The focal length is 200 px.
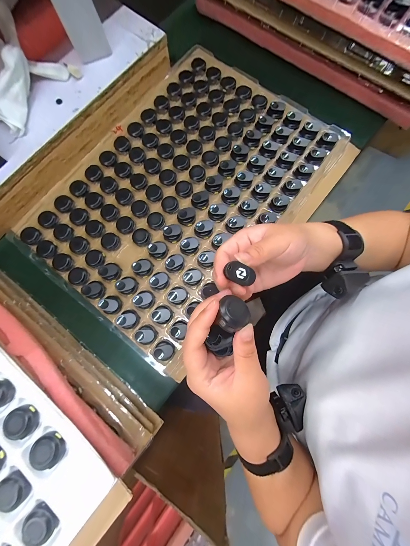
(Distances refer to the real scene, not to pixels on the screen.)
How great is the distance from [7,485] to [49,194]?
0.379 metres

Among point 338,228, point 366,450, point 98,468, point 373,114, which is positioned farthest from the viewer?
point 373,114

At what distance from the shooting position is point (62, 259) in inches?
12.99

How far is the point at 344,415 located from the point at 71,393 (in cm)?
29.8

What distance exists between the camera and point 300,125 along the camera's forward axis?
0.355m

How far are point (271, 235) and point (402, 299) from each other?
149 millimetres

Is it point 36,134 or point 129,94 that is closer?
point 36,134

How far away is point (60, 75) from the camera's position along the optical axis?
1.044 feet

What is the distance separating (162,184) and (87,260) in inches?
7.04

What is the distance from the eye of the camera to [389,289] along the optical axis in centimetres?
22.6

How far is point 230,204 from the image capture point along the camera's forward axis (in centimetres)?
34.1

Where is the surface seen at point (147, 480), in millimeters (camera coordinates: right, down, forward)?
(-109, 395, 391)

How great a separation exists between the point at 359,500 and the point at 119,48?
2.133 ft

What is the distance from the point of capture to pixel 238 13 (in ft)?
1.240

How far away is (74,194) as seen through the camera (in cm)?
35.0

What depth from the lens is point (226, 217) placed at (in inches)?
13.27

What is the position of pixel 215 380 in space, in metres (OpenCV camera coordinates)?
(0.010, 0.094, 0.178)

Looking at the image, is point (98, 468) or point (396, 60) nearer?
point (98, 468)

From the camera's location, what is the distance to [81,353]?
0.989 ft

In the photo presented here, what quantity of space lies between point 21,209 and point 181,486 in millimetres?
613

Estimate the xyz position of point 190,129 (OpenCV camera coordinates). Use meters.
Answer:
(-0.025, -0.261, 0.364)

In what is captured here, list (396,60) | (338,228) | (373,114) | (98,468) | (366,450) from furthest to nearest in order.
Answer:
1. (373,114)
2. (396,60)
3. (338,228)
4. (98,468)
5. (366,450)
